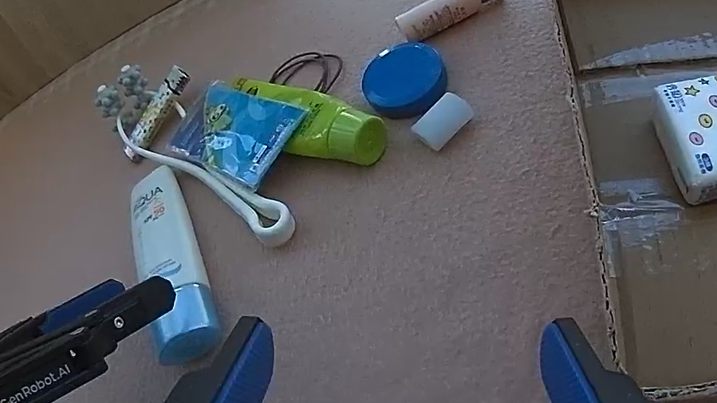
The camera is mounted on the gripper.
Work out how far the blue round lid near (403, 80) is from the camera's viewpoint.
About 0.277 metres.
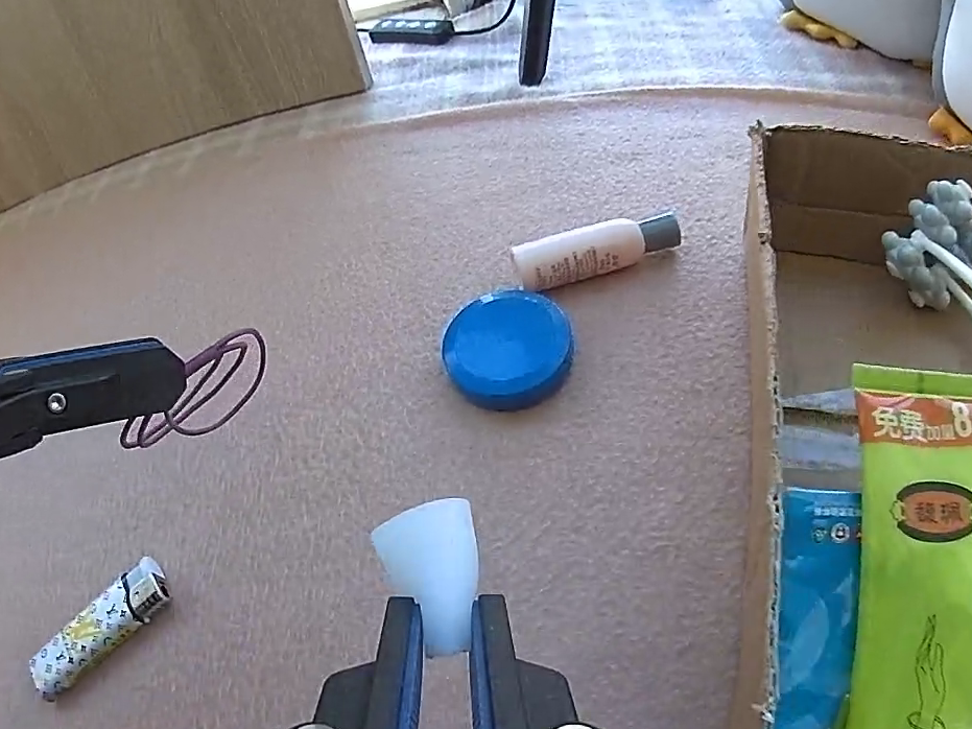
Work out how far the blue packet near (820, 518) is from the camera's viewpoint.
About 0.149 metres.
